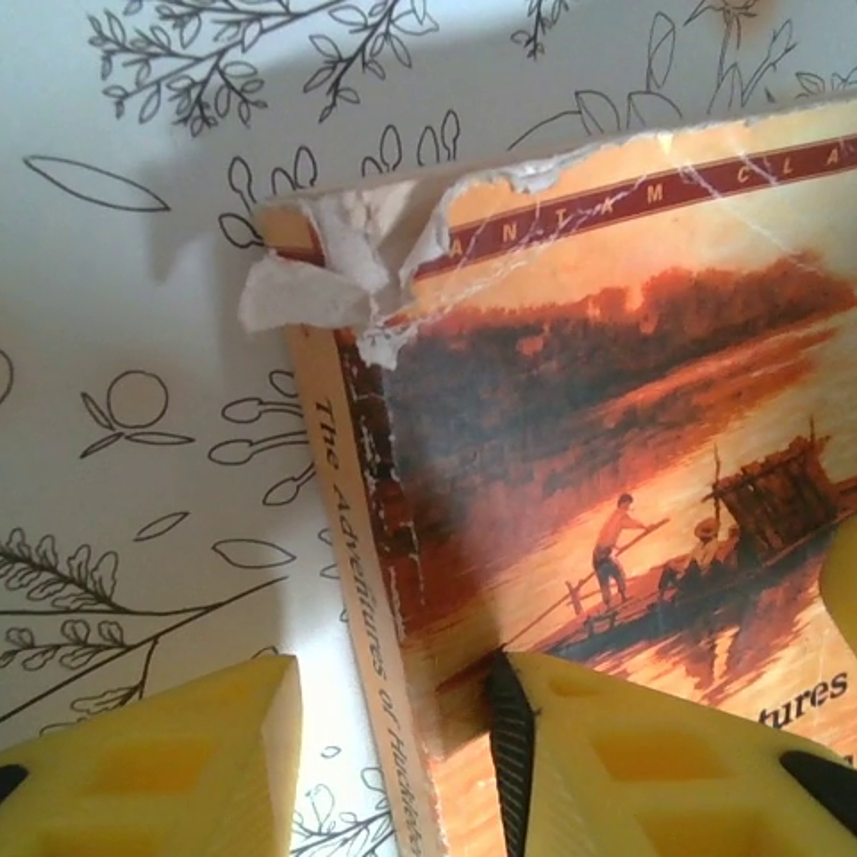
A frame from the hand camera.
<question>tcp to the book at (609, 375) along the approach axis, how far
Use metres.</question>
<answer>It's 0.011 metres.</answer>
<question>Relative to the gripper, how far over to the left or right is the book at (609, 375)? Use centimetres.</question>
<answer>Estimate: 2.6 centimetres to the right.</answer>
